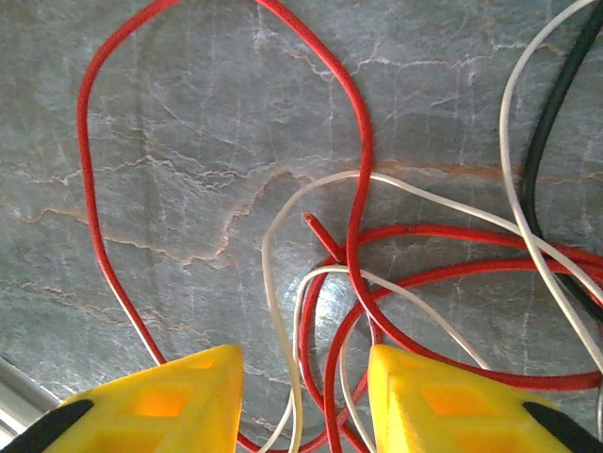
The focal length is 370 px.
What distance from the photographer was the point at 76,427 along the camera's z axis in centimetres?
5.7

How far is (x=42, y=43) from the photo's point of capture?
0.479 ft

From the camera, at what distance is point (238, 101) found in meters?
0.122

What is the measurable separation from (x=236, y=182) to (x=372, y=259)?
0.053 meters

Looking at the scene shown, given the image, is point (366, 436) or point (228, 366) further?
point (366, 436)

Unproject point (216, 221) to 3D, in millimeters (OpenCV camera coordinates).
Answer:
(-33, -1, 135)

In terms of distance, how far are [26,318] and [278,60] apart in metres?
0.188

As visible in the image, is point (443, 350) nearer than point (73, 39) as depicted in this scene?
Yes

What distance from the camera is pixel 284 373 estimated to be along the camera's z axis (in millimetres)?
140

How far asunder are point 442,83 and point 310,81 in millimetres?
38

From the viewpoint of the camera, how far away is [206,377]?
0.238 ft

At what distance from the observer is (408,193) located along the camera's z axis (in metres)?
0.109

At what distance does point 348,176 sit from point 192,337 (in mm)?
94

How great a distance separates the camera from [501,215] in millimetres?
101

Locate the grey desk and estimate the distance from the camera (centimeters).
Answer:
(188, 86), 12.7 centimeters

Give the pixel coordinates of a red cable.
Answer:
(366, 142)

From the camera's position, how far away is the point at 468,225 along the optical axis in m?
0.105

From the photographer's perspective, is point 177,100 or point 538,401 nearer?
point 538,401

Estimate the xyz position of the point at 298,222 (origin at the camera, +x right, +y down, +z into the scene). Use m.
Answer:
(-0.002, 0.000, 0.124)

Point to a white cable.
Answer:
(270, 283)
